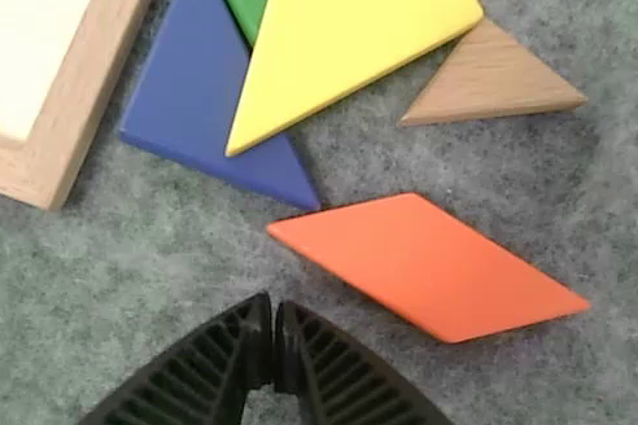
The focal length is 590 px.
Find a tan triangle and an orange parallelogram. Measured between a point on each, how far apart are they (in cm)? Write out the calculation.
Tan triangle: at (488, 79), depth ≈ 13.9 cm
Orange parallelogram: at (429, 266), depth ≈ 13.0 cm
Offset in the image plane ≈ 4.6 cm
Depth offset = 13.9 - 13.0 = 0.9 cm
Total distance = √(offset in the image plane² + depth offset²) = √(4.6² + 0.9²) = 4.7 cm
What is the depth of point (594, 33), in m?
0.146
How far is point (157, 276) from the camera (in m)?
0.131
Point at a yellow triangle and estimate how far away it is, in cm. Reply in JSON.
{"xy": [345, 0], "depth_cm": 13.1}
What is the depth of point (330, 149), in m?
0.138
